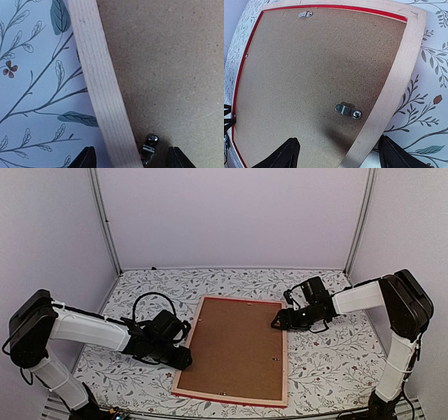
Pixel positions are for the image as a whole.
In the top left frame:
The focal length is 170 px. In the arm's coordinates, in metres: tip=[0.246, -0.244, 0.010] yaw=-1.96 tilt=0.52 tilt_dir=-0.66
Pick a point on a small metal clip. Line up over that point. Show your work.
Small metal clip: at (149, 144)
Spot straight below the gripper: (131, 155)
Error right in the image ~ 0.012 m
Error up in the image ~ 0.005 m
Image right, in the arm's axes = (cos(yaw), sin(yaw)) = (cos(-1.96), sin(-1.96)) = (-0.379, -0.925)
Image up, in the arm's axes = (-sin(yaw), cos(yaw)) = (0.925, -0.379)
Move = error right * image right + error up * image up = 0.012 * (-0.379, -0.925) + 0.005 * (0.925, -0.379) = (0.000, -0.013) m
New position = tip + move = (0.246, -0.244) + (0.000, -0.013) = (0.246, -0.257) m
Length of the move = sqrt(0.000**2 + (-0.013)**2) = 0.013 m
Lined up before moving (within 0.02 m)? 0.013 < 0.02, so yes
